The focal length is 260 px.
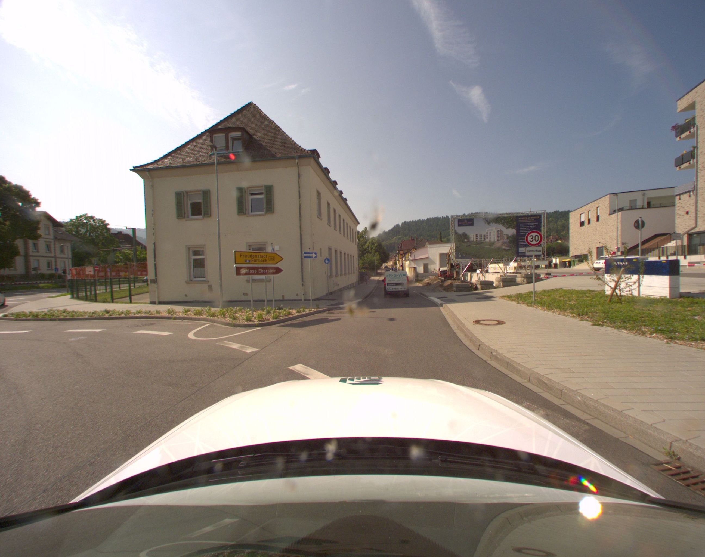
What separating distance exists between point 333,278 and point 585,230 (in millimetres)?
52477

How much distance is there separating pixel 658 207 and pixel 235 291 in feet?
177

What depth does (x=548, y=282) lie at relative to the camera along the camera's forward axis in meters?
16.0

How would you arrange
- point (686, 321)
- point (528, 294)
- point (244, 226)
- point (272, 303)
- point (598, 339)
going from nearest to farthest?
point (598, 339)
point (686, 321)
point (528, 294)
point (272, 303)
point (244, 226)

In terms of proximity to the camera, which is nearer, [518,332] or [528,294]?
[518,332]

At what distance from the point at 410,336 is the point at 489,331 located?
178 centimetres

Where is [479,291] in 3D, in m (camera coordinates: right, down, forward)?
(7.58, 0.93, 16.42)

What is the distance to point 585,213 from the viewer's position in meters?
49.1

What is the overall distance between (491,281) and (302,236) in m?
13.8

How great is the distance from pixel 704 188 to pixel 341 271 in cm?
3554

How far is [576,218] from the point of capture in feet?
172

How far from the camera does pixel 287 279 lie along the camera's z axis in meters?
16.4

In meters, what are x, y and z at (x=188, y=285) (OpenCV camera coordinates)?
(-11.00, 0.56, 17.12)

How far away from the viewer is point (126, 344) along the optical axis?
645 cm

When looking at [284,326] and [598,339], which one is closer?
[598,339]

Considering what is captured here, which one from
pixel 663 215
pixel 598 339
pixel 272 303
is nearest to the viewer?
pixel 598 339

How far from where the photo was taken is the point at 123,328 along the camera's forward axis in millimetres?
8744

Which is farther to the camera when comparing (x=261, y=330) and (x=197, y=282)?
(x=197, y=282)

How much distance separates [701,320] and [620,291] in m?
2.84

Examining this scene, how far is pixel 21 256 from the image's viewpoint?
49.0 meters

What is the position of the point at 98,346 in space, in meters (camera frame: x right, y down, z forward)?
(-6.28, 1.66, 6.40)

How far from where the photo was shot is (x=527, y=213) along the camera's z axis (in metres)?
19.1

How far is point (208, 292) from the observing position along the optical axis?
16936mm
